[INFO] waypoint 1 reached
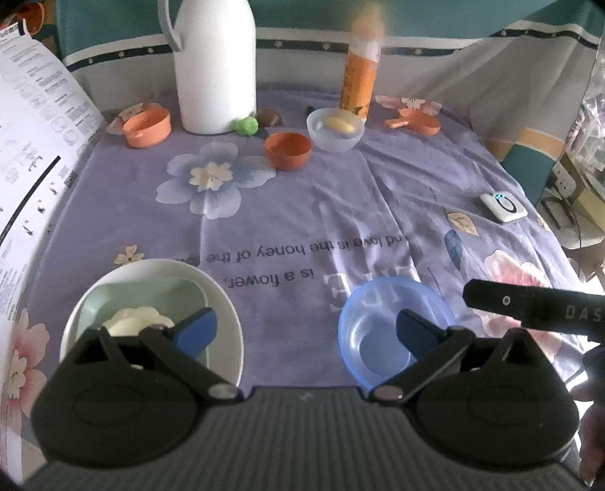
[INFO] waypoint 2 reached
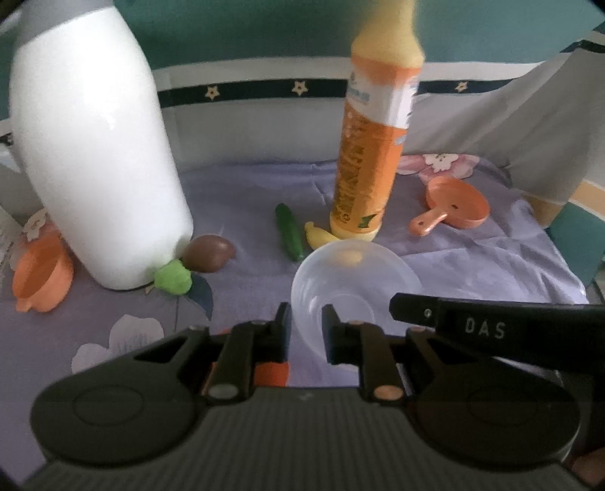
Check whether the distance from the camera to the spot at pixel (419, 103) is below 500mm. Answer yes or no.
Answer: Yes
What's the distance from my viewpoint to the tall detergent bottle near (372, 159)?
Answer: Maybe 215mm.
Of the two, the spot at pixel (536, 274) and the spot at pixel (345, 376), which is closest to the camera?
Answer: Going with the spot at pixel (345, 376).
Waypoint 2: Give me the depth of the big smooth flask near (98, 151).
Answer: Depth: 156mm.
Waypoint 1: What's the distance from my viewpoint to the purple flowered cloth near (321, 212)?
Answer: About 339mm from the camera.
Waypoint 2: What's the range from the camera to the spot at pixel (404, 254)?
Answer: About 287mm.
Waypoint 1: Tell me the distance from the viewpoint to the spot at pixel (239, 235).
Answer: The camera is 307mm from the spot at pixel (239, 235).
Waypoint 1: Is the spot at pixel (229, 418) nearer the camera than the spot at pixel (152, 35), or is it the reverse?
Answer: It's the spot at pixel (229, 418).
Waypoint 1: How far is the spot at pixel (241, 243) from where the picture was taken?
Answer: Around 298mm.
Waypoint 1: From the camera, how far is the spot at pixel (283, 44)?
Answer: Somewhere near 451mm.
